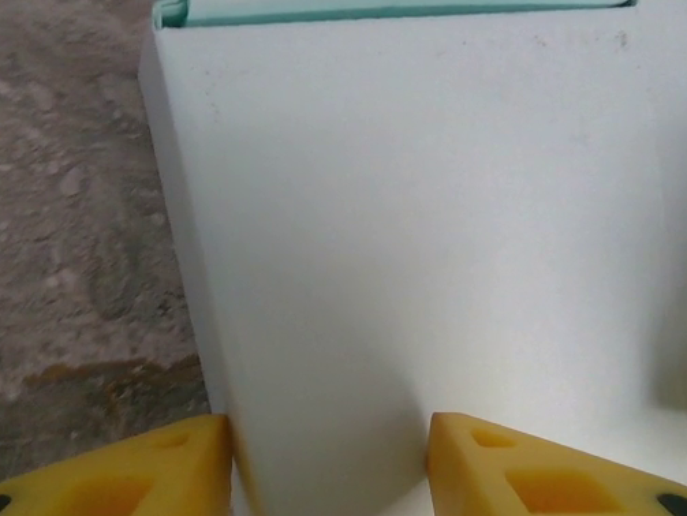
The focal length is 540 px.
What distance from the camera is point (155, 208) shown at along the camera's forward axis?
0.11m

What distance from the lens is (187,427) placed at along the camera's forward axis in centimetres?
8.3

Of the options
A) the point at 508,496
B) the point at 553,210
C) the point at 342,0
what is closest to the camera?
the point at 508,496

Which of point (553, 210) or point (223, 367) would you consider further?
point (553, 210)

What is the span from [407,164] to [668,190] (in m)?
0.07

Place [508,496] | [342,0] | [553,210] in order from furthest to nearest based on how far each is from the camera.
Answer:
[553,210], [342,0], [508,496]

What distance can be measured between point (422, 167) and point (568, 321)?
4.6cm

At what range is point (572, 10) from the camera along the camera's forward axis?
0.362 feet

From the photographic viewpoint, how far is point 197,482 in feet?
0.24

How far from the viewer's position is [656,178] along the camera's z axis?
123mm

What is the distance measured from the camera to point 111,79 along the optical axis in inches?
4.14

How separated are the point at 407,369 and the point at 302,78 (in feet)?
0.17

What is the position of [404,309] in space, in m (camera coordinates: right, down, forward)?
(0.010, 0.009, 0.093)

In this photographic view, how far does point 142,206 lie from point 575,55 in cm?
9.5

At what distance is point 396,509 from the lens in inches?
3.63

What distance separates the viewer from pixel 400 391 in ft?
0.30

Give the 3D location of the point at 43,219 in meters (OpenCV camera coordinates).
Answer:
(-0.057, -0.007, 0.099)

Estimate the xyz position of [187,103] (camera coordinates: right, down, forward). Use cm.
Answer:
(-2.2, -2.2, 7.6)

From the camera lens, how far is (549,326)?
0.357 feet

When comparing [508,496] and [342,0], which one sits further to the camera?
[342,0]

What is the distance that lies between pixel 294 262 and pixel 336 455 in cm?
3.2

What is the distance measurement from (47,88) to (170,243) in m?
0.04

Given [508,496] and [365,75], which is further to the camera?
[365,75]
